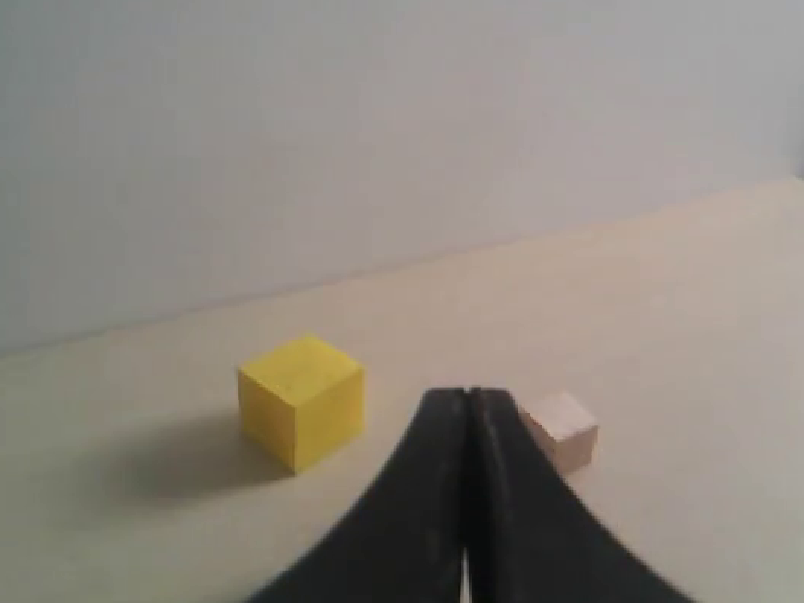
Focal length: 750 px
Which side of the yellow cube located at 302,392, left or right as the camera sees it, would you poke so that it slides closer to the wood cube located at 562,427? left
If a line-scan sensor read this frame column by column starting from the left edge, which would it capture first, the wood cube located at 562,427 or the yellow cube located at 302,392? the yellow cube
